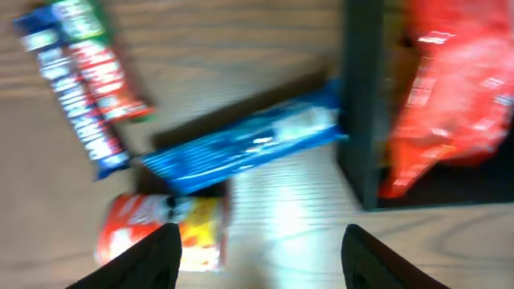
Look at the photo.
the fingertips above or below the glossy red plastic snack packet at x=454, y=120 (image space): below
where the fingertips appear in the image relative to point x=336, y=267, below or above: above
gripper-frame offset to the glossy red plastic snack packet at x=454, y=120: right 13 centimeters, up 1 centimeter, forward 9 centimeters
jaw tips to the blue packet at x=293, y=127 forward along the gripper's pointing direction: 12 centimeters
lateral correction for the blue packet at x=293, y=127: right 3 centimeters
